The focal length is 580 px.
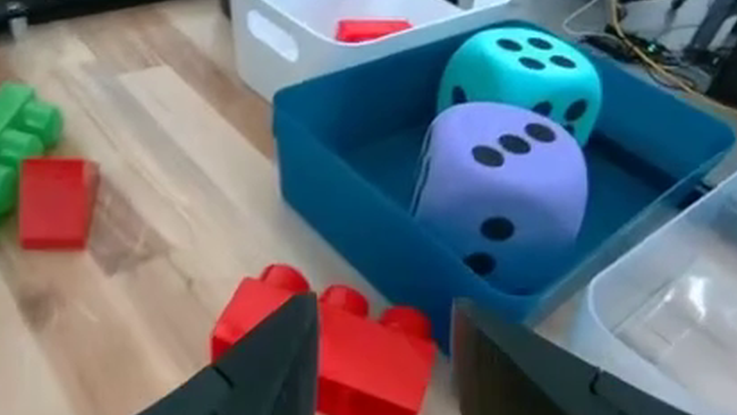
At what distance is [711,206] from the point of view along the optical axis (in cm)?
32.3

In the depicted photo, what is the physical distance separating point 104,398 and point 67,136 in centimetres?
20.2

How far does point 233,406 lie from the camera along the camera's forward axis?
0.06 meters

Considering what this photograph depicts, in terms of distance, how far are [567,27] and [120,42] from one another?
285.3 centimetres

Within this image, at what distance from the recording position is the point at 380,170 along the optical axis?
1.337ft

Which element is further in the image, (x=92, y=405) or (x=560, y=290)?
(x=560, y=290)

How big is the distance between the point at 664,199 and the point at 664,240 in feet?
0.13

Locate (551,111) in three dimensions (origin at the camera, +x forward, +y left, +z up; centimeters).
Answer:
(38.0, -11.6, 6.1)

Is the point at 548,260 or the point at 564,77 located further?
the point at 564,77

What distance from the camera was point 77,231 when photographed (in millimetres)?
306

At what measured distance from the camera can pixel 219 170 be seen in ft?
1.25

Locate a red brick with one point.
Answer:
[328, 353]

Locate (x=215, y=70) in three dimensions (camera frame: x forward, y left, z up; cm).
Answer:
(47.4, 12.6, 11.2)

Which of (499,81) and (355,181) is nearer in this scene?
(355,181)

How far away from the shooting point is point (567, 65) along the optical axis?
388 mm

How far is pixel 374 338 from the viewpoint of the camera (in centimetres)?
26.6

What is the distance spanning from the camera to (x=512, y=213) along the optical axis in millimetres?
291

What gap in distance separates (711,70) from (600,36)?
0.53m
